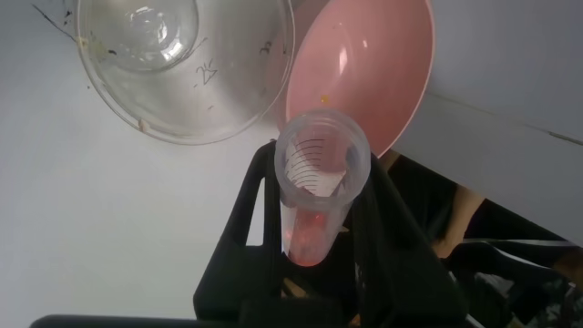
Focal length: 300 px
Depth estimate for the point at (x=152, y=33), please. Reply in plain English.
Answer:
Looks like 18.6 cm.
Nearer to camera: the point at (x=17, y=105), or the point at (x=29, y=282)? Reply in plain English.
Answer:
Should be the point at (x=17, y=105).
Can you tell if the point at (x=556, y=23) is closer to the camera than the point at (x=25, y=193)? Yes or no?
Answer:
No
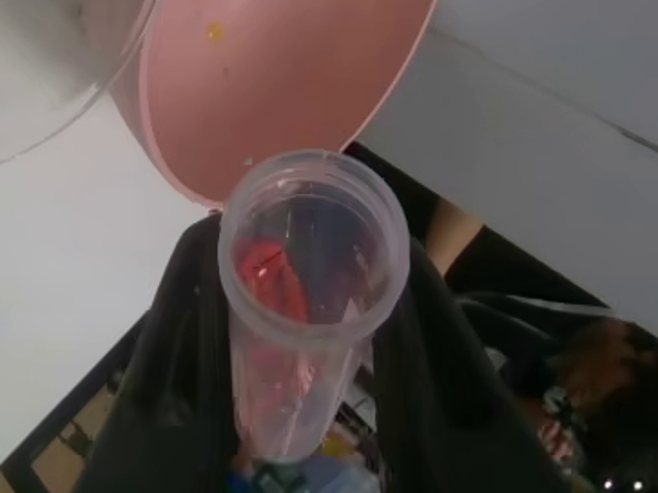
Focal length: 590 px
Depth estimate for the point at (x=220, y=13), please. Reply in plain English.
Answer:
Looks like 25.3 cm.
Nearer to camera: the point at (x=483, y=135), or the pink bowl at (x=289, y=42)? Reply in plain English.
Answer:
Should be the pink bowl at (x=289, y=42).
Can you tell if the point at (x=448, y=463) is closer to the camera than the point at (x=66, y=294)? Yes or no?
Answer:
Yes
